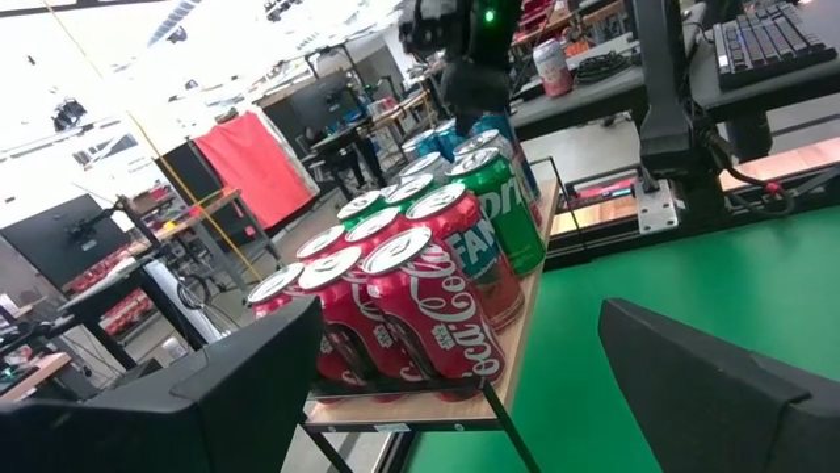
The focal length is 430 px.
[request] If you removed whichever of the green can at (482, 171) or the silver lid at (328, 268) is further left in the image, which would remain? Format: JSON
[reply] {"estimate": "the green can"}
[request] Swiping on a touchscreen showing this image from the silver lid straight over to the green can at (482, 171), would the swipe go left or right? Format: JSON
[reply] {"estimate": "right"}
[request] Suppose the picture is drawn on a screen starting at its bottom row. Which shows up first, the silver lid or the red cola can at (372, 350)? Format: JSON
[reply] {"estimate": "the red cola can"}
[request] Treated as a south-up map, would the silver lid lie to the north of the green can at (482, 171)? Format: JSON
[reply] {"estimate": "yes"}
